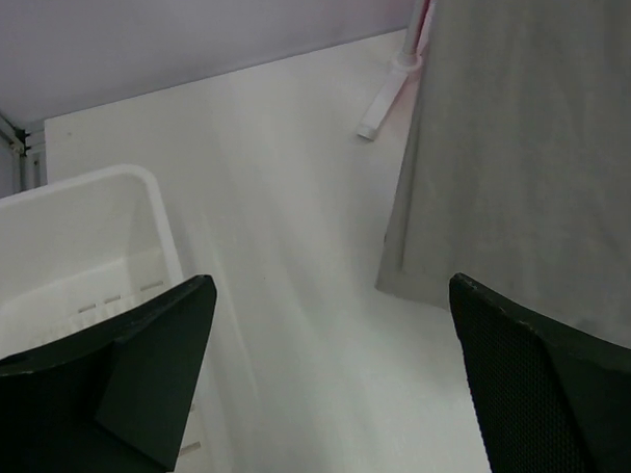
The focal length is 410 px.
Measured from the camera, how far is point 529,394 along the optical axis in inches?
3.46

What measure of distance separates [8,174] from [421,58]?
0.716 m

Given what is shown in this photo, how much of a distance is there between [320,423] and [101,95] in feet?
2.079

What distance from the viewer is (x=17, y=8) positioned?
55.2 centimetres

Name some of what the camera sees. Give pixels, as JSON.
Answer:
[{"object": "grey trousers", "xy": [539, 169]}]

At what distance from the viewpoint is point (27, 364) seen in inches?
2.77

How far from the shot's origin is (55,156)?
65.0 cm

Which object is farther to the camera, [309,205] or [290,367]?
[309,205]

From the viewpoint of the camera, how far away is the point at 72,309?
509mm

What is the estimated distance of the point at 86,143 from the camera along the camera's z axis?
2.162 feet

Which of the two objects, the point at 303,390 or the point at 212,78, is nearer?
the point at 303,390

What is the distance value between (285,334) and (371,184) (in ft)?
0.831

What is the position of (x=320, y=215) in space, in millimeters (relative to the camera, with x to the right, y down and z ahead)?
(8, -30, 583)

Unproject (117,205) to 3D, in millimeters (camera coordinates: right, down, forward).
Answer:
(-220, -35, 455)

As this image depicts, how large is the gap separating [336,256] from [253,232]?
0.401 feet

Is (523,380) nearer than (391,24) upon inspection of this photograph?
Yes

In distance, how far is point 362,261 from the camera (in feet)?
1.801

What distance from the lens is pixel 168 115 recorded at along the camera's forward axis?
68.2 centimetres
